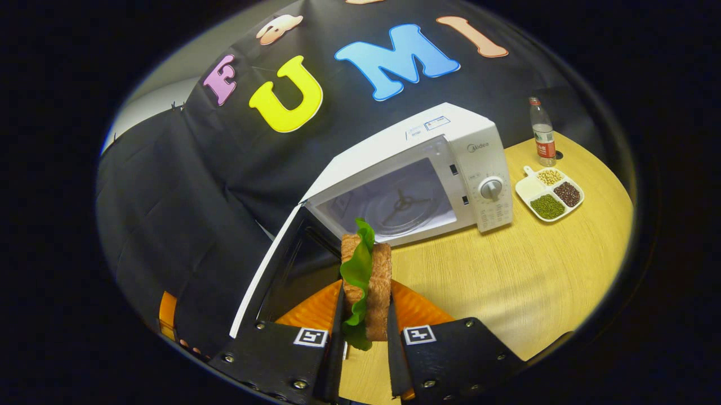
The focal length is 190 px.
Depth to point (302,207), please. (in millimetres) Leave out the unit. 355
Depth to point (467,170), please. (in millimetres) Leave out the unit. 236
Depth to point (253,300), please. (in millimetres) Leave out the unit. 175
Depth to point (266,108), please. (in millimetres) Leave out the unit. 543
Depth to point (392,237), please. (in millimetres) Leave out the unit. 409
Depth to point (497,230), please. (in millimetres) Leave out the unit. 298
